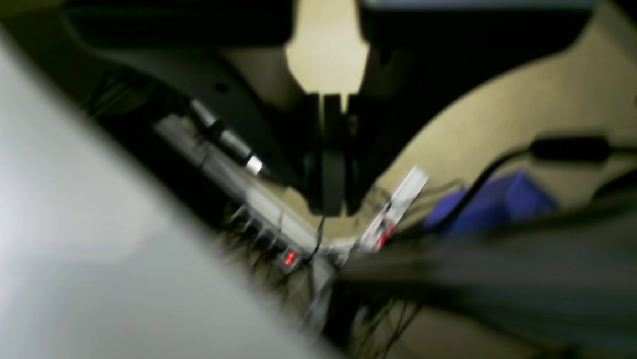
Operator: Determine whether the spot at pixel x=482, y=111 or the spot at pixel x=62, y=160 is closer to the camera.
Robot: The spot at pixel x=62, y=160, by the look of it.
